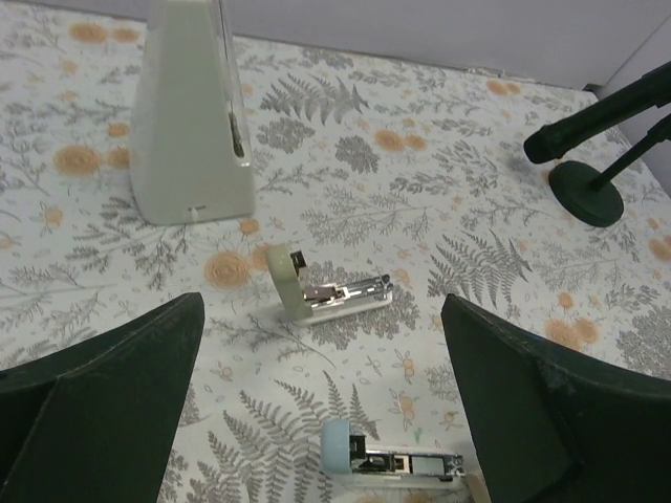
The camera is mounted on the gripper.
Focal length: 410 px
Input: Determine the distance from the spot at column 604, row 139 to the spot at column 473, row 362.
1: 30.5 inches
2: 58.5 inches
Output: 1
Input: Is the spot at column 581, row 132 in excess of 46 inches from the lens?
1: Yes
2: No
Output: 2
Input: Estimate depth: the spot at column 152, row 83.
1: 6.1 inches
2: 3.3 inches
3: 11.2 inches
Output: 3
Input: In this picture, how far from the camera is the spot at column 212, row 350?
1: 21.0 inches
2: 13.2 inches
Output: 2
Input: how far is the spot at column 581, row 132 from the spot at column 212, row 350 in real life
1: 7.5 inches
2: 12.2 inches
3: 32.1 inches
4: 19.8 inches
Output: 4
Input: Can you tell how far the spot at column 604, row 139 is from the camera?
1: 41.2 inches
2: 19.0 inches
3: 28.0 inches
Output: 3
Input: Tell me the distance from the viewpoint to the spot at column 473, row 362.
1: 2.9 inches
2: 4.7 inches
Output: 2
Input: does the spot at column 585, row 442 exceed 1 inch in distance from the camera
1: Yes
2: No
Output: 1
